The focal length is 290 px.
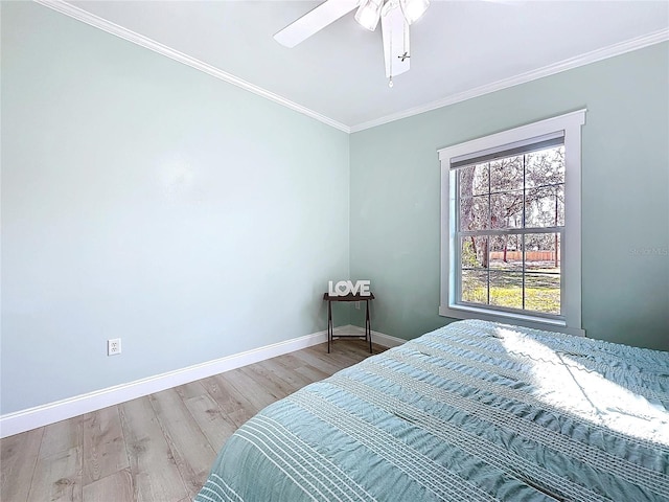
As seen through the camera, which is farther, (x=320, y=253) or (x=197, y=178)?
(x=320, y=253)

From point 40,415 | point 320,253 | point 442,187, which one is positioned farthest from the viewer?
point 320,253

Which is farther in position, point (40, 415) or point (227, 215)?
point (227, 215)

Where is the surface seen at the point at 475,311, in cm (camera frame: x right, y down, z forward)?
(131, 56, 273)

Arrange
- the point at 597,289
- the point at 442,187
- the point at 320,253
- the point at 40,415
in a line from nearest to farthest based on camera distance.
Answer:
the point at 40,415
the point at 597,289
the point at 442,187
the point at 320,253

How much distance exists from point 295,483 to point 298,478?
0.04 feet

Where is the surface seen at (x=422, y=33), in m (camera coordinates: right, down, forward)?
(0.60, -1.47, 1.99)

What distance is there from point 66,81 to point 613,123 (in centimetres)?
372

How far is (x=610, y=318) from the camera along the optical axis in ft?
7.00

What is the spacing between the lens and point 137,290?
7.12 ft

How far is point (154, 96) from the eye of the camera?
2213 mm

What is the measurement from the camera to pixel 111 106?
2.03m

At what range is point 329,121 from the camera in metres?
3.45

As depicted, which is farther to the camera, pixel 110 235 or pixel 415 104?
pixel 415 104

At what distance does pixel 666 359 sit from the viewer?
4.44ft

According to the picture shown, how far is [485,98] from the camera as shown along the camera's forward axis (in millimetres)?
2662

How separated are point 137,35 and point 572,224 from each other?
11.5 ft

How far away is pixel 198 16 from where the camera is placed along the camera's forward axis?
74.4 inches

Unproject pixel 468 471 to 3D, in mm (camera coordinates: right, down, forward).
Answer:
(319, 523, 697)

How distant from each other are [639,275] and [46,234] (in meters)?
3.91

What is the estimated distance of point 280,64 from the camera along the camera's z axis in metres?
2.38

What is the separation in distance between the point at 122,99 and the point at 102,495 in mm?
2344

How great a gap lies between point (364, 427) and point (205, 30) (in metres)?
2.53
